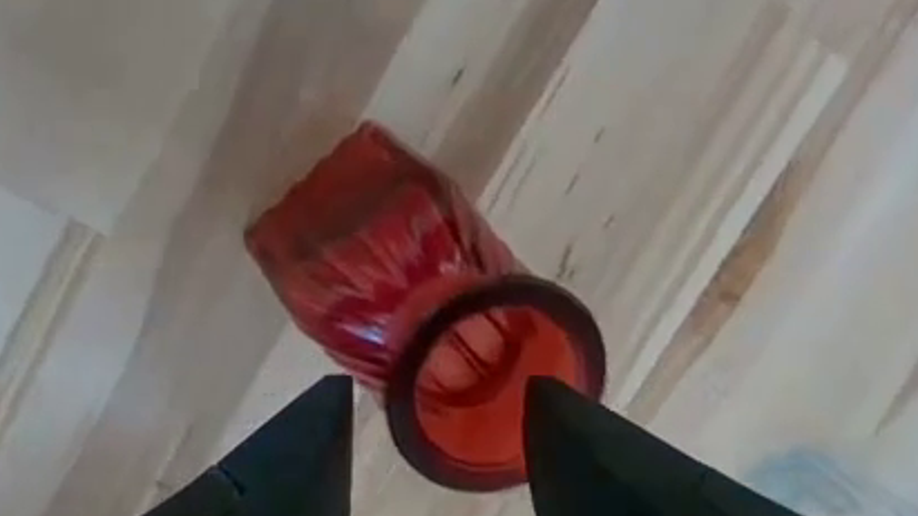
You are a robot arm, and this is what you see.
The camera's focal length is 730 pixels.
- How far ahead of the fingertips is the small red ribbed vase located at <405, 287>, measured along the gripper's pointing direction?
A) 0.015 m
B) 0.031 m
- B)
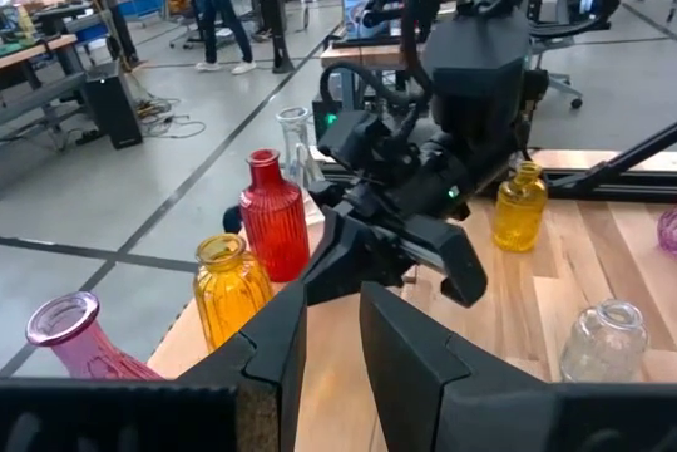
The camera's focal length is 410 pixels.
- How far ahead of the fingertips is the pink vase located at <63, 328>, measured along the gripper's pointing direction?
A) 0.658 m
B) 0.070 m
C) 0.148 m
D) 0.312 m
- B)
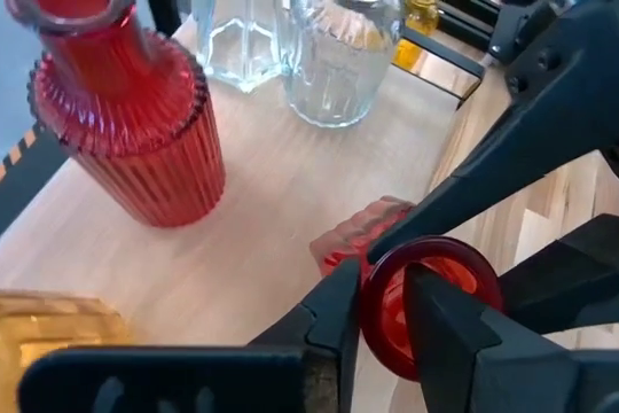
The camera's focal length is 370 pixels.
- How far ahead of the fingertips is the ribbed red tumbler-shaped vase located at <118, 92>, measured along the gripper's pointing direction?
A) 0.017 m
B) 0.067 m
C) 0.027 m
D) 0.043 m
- C)
